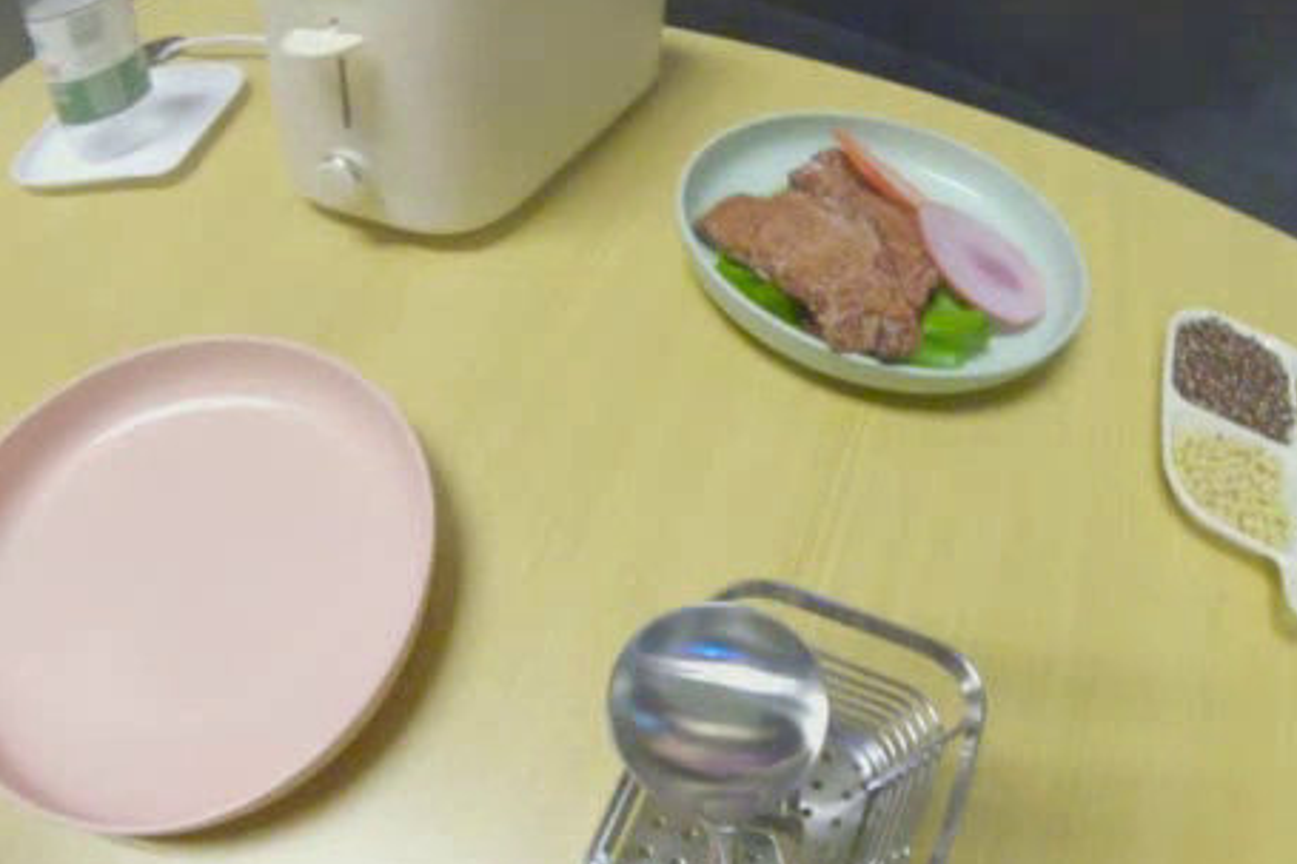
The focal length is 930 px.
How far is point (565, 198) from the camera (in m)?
0.439
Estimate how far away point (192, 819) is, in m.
0.246
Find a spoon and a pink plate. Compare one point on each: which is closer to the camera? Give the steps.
Spoon: at (719, 685), depth: about 16.1 cm
Pink plate: at (189, 528), depth: about 31.4 cm
Comparison: 16.1 < 31.4
Closer to the camera: spoon
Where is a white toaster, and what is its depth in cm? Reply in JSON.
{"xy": [466, 44], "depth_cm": 30.2}
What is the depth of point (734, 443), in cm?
37.8
